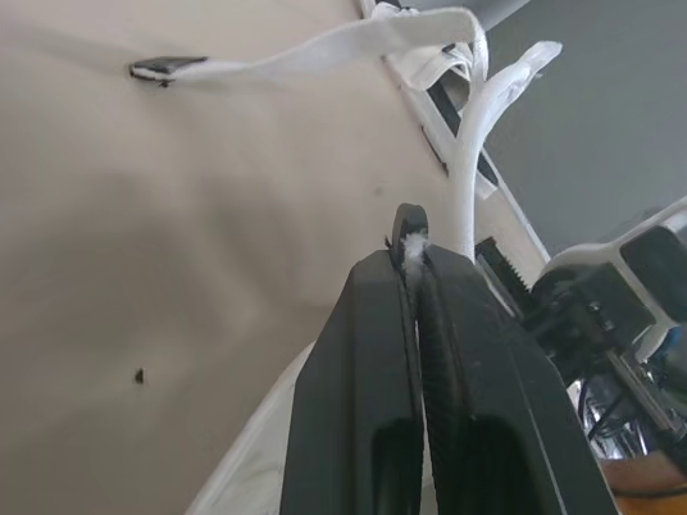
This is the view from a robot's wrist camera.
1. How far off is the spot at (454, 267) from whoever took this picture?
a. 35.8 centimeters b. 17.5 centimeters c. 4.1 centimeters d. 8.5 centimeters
d
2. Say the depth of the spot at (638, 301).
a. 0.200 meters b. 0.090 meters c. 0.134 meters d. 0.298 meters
a
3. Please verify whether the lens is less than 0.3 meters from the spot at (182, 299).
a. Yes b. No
a
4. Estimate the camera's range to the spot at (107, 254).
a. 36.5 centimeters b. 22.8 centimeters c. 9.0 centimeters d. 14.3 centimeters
d
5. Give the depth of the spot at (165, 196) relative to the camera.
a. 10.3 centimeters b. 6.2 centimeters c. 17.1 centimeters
c
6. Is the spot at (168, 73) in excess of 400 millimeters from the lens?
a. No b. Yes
a
